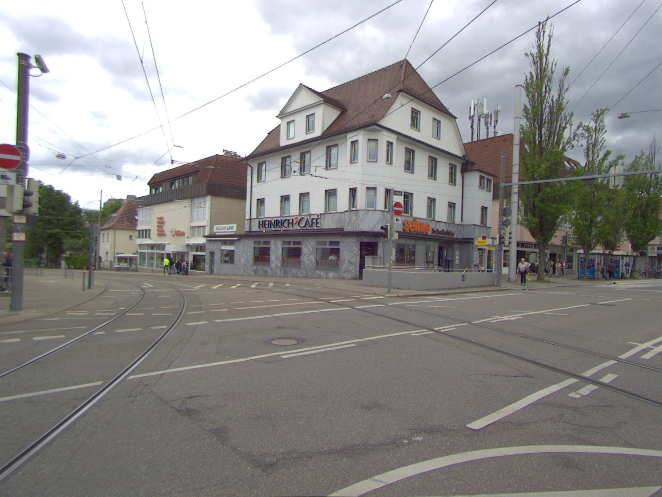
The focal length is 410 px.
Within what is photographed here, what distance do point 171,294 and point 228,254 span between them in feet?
93.2

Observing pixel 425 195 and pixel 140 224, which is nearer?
pixel 425 195

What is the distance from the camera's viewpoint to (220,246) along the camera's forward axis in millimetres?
38684

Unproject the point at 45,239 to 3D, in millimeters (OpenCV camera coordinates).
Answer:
(-55220, -1726, 77008)

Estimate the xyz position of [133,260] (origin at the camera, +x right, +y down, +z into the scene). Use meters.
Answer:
(-30.10, 1.74, 61.07)

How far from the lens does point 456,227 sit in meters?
34.1

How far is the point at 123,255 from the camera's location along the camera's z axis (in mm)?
60078

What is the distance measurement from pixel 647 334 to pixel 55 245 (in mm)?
91979

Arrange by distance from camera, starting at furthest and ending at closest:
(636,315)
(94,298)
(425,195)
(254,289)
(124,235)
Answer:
(124,235), (425,195), (254,289), (94,298), (636,315)

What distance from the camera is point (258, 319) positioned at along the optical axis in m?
8.74

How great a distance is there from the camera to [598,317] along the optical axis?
1012 centimetres

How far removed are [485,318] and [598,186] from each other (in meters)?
33.3

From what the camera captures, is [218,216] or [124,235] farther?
[124,235]

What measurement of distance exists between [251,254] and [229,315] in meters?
25.9

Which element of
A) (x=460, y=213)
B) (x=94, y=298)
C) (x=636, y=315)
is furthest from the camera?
(x=460, y=213)

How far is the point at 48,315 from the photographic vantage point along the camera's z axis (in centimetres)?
882

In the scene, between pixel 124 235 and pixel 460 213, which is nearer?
pixel 460 213

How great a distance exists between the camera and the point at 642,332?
26.8ft

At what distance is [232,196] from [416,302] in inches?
1346

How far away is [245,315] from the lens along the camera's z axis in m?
9.34

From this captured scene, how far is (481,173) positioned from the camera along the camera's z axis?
34506 mm

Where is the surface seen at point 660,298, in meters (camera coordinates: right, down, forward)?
(11.95, 1.76, 15.18)

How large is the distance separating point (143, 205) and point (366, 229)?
39.0 metres
